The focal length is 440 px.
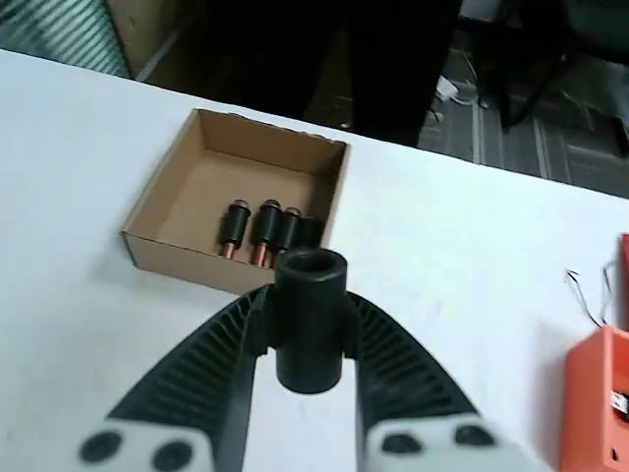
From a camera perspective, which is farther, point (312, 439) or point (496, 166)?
point (496, 166)

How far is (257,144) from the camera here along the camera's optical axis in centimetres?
43.6

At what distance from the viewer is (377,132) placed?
0.960m

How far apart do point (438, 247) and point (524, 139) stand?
4.562 ft

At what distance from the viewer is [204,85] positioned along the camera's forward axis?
1.595 metres

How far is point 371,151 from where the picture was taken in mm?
484

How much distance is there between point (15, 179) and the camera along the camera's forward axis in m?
0.411

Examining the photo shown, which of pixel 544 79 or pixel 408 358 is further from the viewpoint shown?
pixel 544 79

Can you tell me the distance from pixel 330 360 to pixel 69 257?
31.8cm

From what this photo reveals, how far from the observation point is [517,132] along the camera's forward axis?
64.10 inches

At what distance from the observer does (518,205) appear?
1.507 ft

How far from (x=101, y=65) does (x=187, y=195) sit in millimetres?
863

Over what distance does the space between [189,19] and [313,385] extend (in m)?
1.517

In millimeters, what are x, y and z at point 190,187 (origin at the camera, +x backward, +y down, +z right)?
(-428, -47, -128)

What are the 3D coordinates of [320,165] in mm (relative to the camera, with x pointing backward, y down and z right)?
(-438, -70, -2)

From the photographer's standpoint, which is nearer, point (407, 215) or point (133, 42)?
point (407, 215)

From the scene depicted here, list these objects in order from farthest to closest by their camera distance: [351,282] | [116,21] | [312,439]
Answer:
[116,21], [351,282], [312,439]

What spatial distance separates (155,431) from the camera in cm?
7.9

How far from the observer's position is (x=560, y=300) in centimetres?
39.7

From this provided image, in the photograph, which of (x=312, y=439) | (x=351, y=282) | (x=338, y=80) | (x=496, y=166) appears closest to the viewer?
(x=312, y=439)

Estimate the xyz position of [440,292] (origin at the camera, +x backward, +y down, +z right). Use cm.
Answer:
(-38.9, 4.9, 10.3)

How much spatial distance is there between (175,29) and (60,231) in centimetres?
115.9

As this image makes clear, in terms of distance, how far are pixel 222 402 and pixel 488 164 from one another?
1.564 metres
